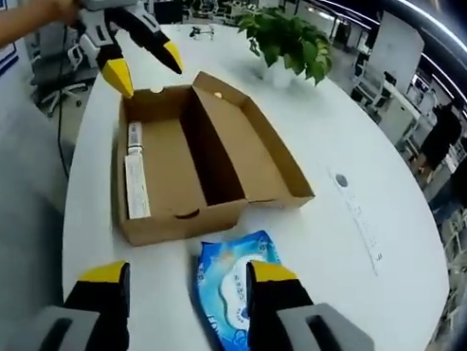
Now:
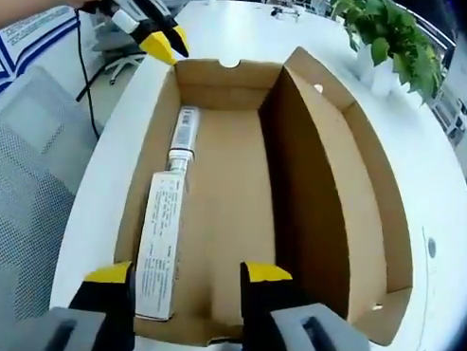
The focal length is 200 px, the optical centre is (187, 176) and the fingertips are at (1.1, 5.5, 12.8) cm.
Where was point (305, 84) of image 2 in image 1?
[207, 95]
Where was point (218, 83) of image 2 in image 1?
[150, 103]
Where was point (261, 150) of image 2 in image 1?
[184, 141]
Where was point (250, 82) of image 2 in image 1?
[171, 100]
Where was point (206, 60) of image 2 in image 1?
[141, 90]
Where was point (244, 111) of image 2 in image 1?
[170, 120]
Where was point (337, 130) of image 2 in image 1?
[234, 121]
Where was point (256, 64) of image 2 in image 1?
[174, 87]
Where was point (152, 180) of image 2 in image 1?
[125, 159]
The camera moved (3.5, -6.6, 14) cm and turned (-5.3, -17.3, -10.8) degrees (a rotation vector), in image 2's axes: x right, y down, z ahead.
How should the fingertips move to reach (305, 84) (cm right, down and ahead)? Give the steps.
Match in image 1: (207, 95)
Lens distortion: too large to triangulate
Depth ≈ 21.1 cm
Right of the camera ≈ 15.7 cm
Down from the camera ≈ -12.2 cm
Offset = (right, down, depth) - fingertips = (15.7, -12.2, 21.1) - (1.1, 5.5, 12.8) = (14.6, -17.7, 8.3) cm
Between the fingers? no
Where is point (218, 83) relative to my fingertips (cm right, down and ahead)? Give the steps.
Match in image 1: (150, 103)
Lens distortion: too large to triangulate
Depth ≈ 25.7 cm
Right of the camera ≈ 4.4 cm
Down from the camera ≈ -13.2 cm
Offset = (right, down, depth) - fingertips = (4.4, -13.2, 25.7) - (1.1, 5.5, 12.8) = (3.3, -18.7, 12.9) cm
Between the fingers? no
